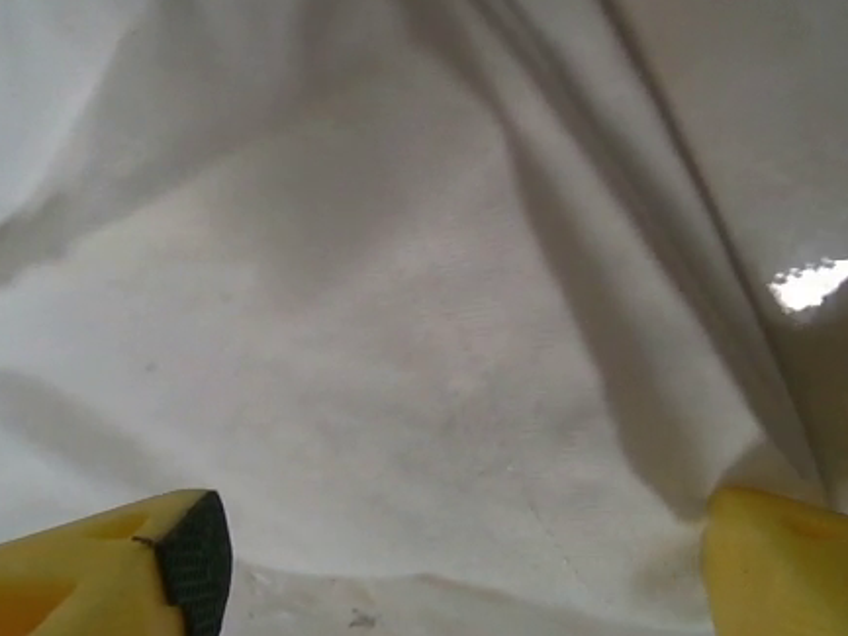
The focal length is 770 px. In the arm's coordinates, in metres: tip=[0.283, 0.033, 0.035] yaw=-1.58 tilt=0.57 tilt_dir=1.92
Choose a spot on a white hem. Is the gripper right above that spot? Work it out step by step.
White hem: pixel (422, 404)
Spot straight below the gripper: (540, 415)
Error right in the picture ≈ -0.020 m
Error up in the picture ≈ -0.009 m
Picture right, in the arm's axes = (cos(yaw), sin(yaw)) = (cos(-1.58), sin(-1.58)) = (-0.009, -1.000)
Picture up, in the arm's axes = (-sin(yaw), cos(yaw)) = (1.000, -0.009)
Move = error right × picture right + error up × picture up = -0.020 × (-0.009, -1.000) + (-0.009) × (1.000, -0.009) = (-0.009, 0.020) m
New position = tip + move = (0.283, 0.033) + (-0.009, 0.020) = (0.274, 0.053) m
Length of the move = √((-0.009)² + 0.020²) = 0.022 m
Lined up (within 0.02 m)? 0.022 ≥ 0.02, so no
